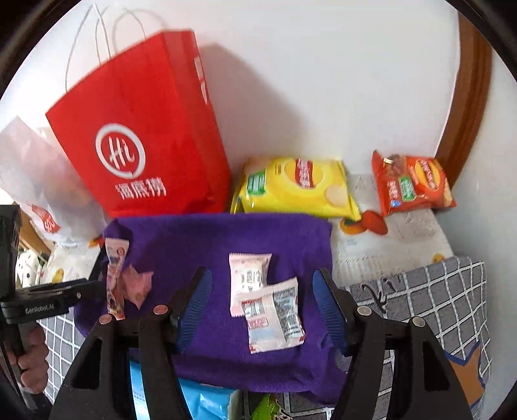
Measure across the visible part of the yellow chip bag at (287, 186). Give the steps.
Physical span ~ 16.4 cm
Edge pixels: (240, 183), (349, 190)
Span in pixels = sqrt((349 - 240)**2 + (190 - 183)**2) = 109 px
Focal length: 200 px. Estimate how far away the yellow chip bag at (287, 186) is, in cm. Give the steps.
Distance from the camera = focal length * physical span / span in pixels = 200 * 16.4 / 109 = 30.1 cm
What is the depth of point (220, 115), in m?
0.273
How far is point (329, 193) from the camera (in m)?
0.277
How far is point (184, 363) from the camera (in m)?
0.163
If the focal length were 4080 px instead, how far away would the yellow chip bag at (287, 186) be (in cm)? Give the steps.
Distance from the camera = focal length * physical span / span in pixels = 4080 * 16.4 / 109 = 613.9 cm
